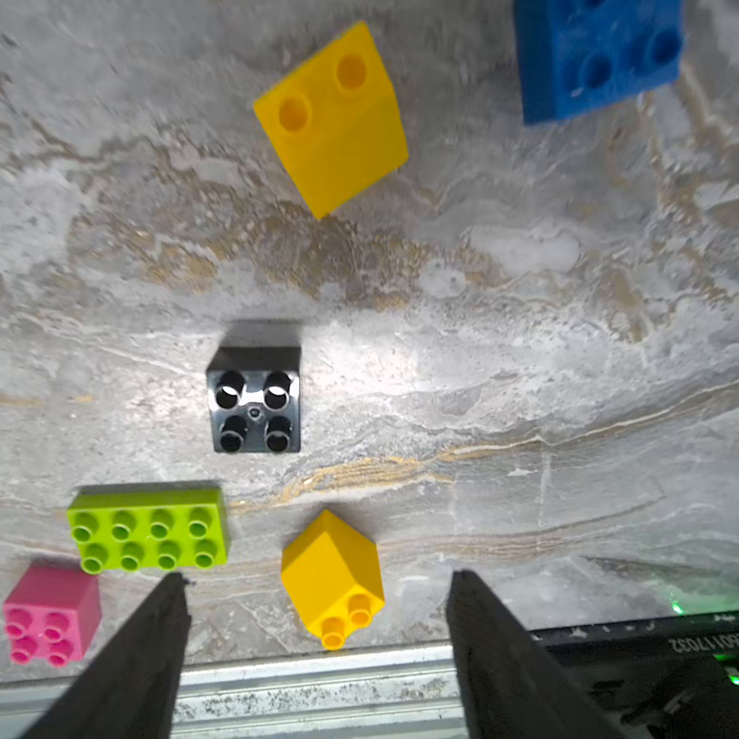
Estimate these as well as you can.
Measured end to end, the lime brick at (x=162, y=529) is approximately 6.4 centimetres.
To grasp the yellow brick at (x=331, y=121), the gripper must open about 3.2 centimetres.
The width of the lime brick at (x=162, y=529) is 3.2 centimetres.
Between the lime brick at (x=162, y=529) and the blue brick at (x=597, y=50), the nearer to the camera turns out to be the blue brick.
